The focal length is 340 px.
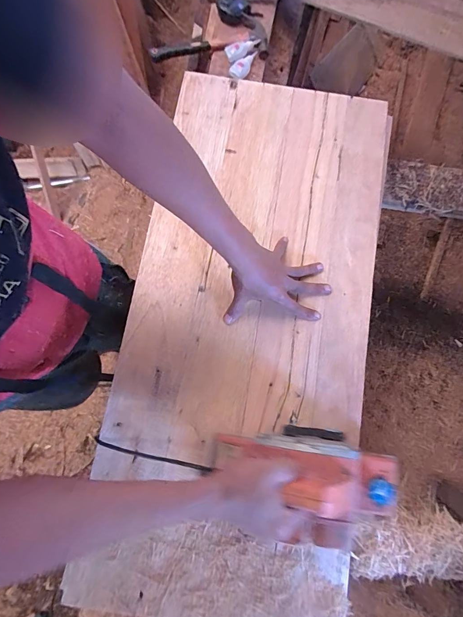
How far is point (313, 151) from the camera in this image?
655 millimetres

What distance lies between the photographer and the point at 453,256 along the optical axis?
53.85 inches

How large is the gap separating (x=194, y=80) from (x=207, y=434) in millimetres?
683

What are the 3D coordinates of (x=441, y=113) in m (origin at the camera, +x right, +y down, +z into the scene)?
(1.035, -0.949, 1.632)

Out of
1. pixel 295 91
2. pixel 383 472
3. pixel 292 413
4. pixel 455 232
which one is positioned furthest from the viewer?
pixel 455 232

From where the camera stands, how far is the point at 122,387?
0.566 metres

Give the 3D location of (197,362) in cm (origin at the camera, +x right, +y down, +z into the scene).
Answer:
(-5.2, 9.0, 56.6)

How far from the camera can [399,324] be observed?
1.282 metres

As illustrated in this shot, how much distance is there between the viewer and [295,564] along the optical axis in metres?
0.483

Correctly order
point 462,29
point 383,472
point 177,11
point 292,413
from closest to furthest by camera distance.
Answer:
point 383,472
point 292,413
point 462,29
point 177,11

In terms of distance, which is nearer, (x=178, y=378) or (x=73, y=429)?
(x=178, y=378)

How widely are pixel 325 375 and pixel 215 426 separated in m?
0.194

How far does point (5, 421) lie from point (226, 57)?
1.538m

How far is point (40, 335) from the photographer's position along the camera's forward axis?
0.466m

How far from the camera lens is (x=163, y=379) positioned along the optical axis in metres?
0.556

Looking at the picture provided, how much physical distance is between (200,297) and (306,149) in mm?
350

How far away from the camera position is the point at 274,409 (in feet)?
1.771

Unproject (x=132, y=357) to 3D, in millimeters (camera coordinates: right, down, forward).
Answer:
(-155, 80, 564)

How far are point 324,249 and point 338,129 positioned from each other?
0.259 metres

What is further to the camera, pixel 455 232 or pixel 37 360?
pixel 455 232

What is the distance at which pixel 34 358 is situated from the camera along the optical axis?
47.4 centimetres

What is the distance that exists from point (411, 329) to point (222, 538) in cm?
109.6

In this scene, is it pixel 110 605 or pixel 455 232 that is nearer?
pixel 110 605
